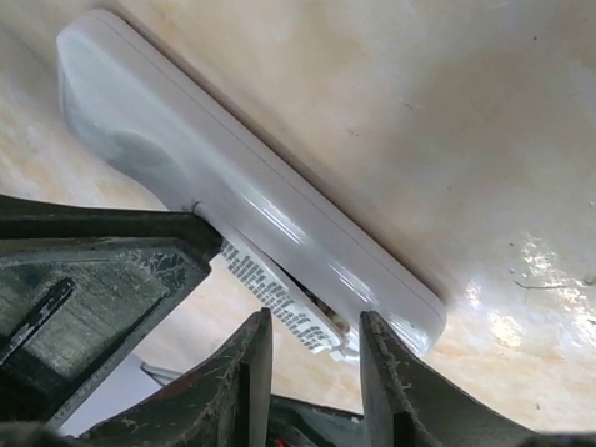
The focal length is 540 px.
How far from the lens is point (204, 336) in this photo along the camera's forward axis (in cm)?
37.8

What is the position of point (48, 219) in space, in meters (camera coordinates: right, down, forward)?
(-0.073, -0.001, 0.163)

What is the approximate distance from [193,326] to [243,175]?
255 mm

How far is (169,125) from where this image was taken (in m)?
0.143

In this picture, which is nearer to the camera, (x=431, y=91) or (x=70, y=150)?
(x=431, y=91)

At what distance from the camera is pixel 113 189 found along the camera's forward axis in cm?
25.5

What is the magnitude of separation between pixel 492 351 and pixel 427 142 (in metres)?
0.080

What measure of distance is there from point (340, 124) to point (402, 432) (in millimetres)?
74

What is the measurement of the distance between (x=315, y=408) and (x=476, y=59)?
11.43 inches

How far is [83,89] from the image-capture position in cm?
15.2

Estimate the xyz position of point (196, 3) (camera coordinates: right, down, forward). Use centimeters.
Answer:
(-2.3, -5.0, 12.5)

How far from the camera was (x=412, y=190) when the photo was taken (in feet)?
0.420

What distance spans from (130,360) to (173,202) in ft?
2.023

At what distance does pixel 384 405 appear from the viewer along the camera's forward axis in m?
0.089

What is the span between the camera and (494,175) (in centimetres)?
10.9

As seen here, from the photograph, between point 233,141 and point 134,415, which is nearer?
point 134,415

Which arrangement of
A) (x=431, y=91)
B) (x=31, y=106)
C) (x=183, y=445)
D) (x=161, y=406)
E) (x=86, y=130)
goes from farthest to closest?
(x=31, y=106)
(x=86, y=130)
(x=431, y=91)
(x=161, y=406)
(x=183, y=445)

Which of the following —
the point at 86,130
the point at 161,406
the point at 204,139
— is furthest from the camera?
the point at 86,130

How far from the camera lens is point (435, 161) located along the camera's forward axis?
0.383 ft

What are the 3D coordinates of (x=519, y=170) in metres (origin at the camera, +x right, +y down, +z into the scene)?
(0.044, -0.010, 0.104)

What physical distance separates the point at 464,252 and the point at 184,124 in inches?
3.09

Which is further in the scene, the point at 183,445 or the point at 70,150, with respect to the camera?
the point at 70,150

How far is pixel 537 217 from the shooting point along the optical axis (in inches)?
4.34
